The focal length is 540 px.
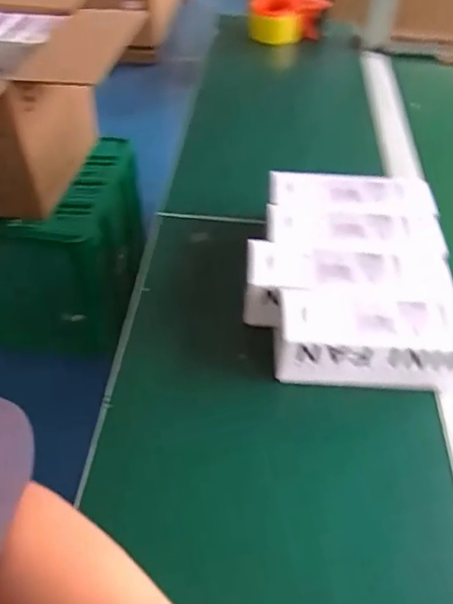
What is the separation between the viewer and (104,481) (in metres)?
0.499

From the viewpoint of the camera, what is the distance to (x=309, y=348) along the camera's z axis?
18.19 inches

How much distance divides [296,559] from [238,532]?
6.2 centimetres

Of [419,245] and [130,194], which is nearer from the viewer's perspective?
[419,245]

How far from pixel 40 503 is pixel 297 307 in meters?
0.260

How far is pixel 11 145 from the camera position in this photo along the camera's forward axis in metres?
1.155

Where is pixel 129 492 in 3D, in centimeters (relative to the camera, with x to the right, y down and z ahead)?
(-9.2, 18.1, 50.8)

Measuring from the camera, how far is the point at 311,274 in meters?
0.513

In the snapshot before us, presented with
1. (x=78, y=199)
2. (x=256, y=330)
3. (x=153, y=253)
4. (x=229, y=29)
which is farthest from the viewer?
(x=78, y=199)

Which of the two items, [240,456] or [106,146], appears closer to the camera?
[240,456]

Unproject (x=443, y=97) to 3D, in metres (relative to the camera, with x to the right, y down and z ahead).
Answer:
(0.385, -0.363, 0.975)

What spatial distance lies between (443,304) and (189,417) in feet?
0.834

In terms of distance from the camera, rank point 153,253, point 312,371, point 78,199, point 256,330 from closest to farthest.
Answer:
point 312,371
point 256,330
point 153,253
point 78,199

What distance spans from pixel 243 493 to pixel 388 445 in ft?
0.489

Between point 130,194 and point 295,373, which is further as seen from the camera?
point 130,194

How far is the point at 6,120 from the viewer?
42.83 inches

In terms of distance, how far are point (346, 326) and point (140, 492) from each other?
0.816 ft

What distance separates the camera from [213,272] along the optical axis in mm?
598

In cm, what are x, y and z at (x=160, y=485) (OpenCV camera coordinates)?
(-6.3, 17.7, 51.6)

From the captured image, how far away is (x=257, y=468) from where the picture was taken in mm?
531

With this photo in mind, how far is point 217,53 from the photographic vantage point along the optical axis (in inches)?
41.26

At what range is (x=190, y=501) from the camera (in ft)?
1.719

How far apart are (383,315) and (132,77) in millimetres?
2595
